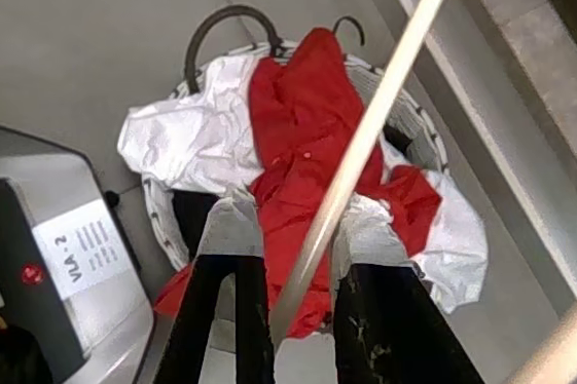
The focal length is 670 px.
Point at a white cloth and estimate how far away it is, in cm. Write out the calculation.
Location: (183, 138)
Endpoints: (123, 129), (249, 124)
Size in the image = √((249 − 123)² + (129 − 124)²) = 126 px
Actual size ≈ 14.9 cm
Depth = focal length × actual size / size in the image = 670 × 14.9 / 126 = 79.2 cm
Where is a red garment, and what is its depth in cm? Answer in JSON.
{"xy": [307, 110], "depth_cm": 78.2}
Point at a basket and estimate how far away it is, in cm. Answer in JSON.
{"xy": [407, 117], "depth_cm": 84.1}
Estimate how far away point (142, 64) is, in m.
1.154
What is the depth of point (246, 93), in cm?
81.3
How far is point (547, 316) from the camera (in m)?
1.142
